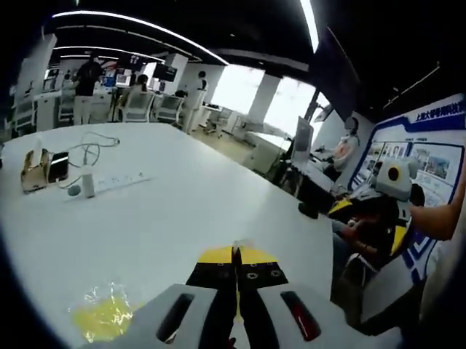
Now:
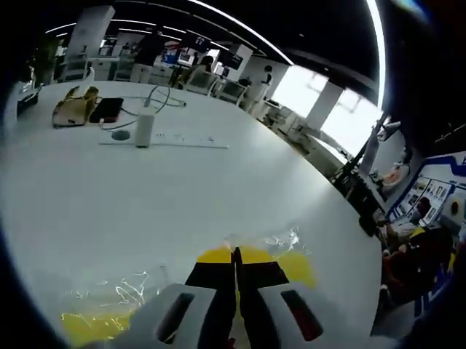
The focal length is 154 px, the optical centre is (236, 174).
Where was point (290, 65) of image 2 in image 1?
[226, 65]
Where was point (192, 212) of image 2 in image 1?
[132, 239]
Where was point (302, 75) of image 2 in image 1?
[238, 72]
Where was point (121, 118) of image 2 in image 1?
[70, 172]
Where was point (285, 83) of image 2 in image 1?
[222, 84]
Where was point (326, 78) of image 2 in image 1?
[262, 71]
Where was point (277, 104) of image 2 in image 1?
[217, 106]
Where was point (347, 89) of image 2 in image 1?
[285, 77]
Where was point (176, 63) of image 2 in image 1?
[115, 86]
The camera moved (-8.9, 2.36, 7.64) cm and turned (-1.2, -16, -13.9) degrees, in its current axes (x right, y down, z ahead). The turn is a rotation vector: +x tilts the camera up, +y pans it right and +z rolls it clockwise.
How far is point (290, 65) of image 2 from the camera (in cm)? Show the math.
Same point in image 1: (226, 65)
Lens distortion: too large to triangulate
Depth ≈ 438.4 cm
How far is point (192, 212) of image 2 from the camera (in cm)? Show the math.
Same point in image 1: (132, 239)
Lens distortion: too large to triangulate
Depth ≈ 18.7 cm
